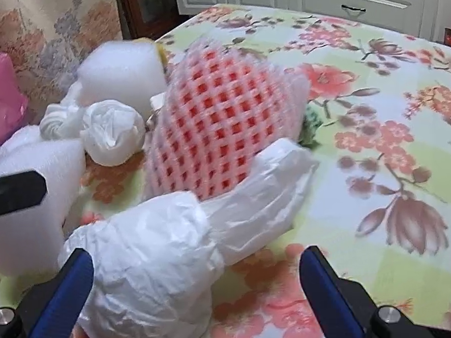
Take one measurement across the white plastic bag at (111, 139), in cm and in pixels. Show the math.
Actual size ≈ 4.6 cm
Opposite edges: (107, 166), (117, 101)
Size in the image = √((117 − 107)² + (166 − 101)²) = 66 px
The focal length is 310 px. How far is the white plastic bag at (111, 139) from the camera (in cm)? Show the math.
Depth = focal length × actual size ÷ size in the image = 310 × 4.6 ÷ 66 = 21.6 cm
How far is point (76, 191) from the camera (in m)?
0.197
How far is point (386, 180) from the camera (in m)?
0.196
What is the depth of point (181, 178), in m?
0.160
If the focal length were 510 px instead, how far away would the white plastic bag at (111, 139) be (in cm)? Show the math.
Depth = focal length × actual size ÷ size in the image = 510 × 4.6 ÷ 66 = 35.5 cm
